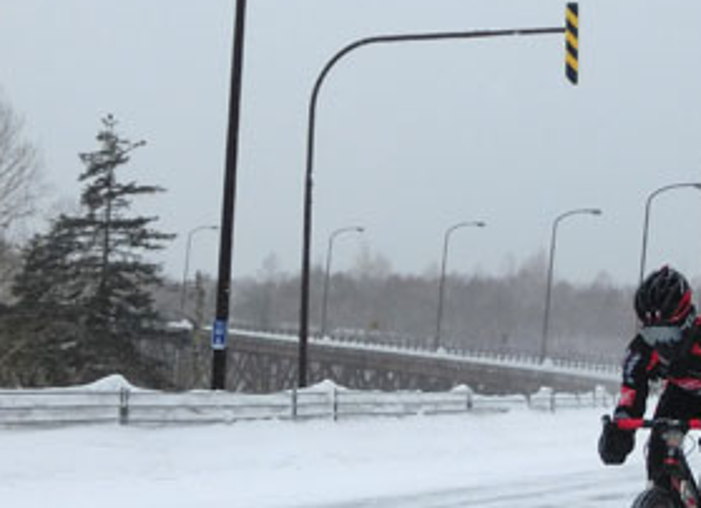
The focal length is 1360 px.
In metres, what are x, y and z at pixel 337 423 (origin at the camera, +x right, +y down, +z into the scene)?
(-0.20, 2.80, 22.46)

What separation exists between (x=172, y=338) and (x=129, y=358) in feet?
50.5

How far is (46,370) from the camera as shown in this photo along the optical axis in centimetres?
5504

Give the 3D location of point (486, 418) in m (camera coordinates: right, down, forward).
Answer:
(2.92, 3.54, 29.03)

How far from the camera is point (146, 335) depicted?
56989 mm

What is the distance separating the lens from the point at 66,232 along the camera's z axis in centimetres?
5697

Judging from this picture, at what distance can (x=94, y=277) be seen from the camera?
5594 centimetres

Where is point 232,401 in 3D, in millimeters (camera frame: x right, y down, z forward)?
(-1761, 2208, 20572)

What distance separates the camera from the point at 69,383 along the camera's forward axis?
52.6 meters

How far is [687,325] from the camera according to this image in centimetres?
622

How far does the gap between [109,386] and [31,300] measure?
128ft

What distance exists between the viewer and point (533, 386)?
75958 mm

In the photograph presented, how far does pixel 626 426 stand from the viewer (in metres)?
6.03

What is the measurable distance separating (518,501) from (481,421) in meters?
14.0

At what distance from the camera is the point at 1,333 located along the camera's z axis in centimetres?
5783
